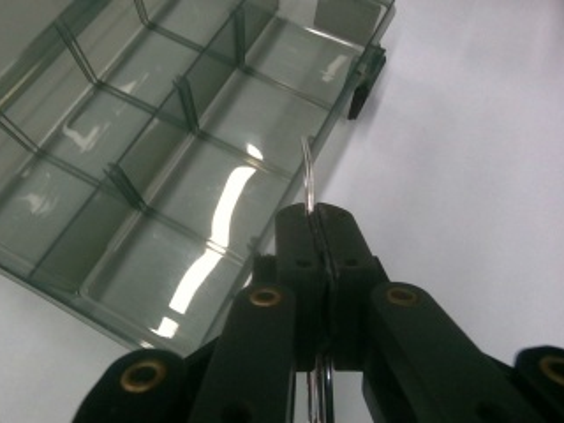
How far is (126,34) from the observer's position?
0.694 ft

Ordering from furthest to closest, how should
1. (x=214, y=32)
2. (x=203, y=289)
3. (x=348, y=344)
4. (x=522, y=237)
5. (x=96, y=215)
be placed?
1. (x=214, y=32)
2. (x=522, y=237)
3. (x=203, y=289)
4. (x=96, y=215)
5. (x=348, y=344)

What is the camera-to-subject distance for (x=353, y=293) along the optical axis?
0.077 metres

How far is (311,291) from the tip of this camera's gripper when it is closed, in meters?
0.036

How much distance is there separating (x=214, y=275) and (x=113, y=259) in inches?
1.82

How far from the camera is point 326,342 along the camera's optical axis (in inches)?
3.24

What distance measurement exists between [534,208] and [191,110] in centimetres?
18.6

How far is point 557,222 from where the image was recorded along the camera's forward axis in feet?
0.665

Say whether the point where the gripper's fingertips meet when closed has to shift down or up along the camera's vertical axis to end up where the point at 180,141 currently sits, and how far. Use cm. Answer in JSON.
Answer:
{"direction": "up", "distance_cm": 4.2}

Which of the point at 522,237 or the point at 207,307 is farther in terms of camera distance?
the point at 522,237

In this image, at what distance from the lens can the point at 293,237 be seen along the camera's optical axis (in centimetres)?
9.2

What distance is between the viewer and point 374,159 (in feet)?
0.674

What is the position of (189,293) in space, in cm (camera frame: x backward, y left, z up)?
(-17.2, 4.2, -3.7)

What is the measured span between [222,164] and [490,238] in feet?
0.464

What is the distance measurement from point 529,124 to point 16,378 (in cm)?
28.8

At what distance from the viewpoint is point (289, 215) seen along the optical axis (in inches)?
4.12

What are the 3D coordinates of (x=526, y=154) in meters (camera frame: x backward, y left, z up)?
(-0.216, -0.136, 0.032)

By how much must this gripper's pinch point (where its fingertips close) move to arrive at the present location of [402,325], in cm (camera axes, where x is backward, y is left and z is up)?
(5.1, -1.3, -1.1)

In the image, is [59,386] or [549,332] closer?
[59,386]

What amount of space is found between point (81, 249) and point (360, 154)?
0.465 ft

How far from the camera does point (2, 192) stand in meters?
0.179

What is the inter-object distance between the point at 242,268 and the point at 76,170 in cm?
9.6

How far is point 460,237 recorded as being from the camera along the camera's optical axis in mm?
195

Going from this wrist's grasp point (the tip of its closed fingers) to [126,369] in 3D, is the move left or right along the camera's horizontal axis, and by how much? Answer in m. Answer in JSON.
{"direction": "left", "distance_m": 0.030}

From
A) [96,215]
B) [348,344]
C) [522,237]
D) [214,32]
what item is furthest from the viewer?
[214,32]

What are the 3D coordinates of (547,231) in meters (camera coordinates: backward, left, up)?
(-0.200, -0.138, -0.011)

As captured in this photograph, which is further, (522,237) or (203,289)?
(522,237)
